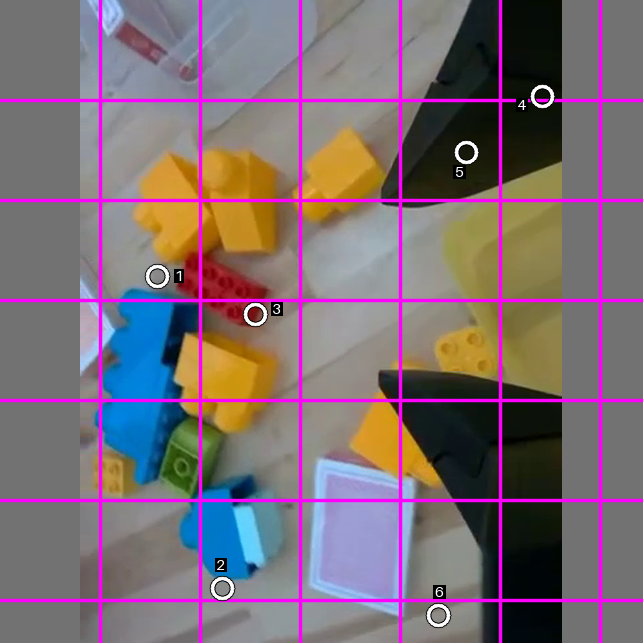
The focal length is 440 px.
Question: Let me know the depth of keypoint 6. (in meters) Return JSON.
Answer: {"value_m": 0.280}

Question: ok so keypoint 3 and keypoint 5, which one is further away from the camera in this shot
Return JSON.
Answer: {"value": "keypoint 3"}

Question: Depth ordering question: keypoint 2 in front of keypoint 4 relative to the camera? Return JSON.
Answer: {"value": false}

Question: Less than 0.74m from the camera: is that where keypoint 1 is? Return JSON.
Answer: {"value": true}

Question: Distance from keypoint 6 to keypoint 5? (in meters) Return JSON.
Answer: {"value_m": 0.304}

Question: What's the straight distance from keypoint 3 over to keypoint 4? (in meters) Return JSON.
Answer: {"value_m": 0.274}

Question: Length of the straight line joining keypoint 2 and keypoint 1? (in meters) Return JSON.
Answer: {"value_m": 0.258}

